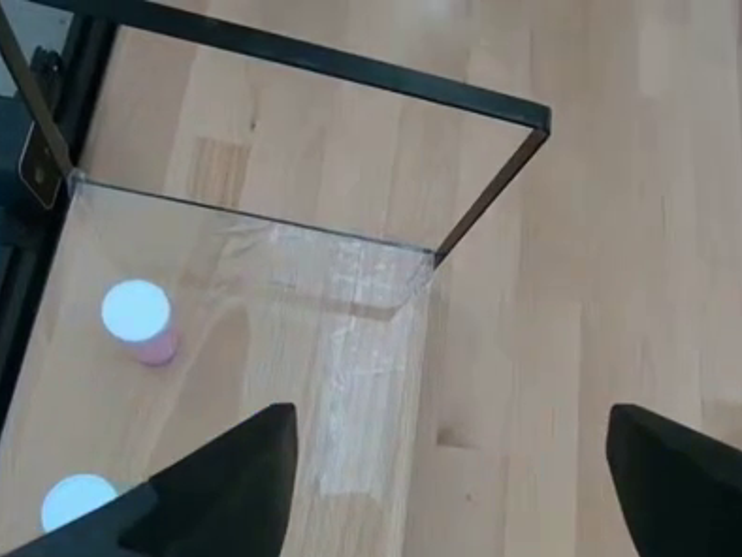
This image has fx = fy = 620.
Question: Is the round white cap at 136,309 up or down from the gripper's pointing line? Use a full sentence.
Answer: For pointing at the round white cap at 136,309, the required vertical shift in gripper coordinates is down.

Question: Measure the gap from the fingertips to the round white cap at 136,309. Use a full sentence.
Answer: The round white cap at 136,309 sits 18.2 centimeters from the gripper's fingertips.

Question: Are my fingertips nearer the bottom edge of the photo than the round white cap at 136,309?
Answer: Yes.

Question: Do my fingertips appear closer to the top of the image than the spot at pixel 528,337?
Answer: No.

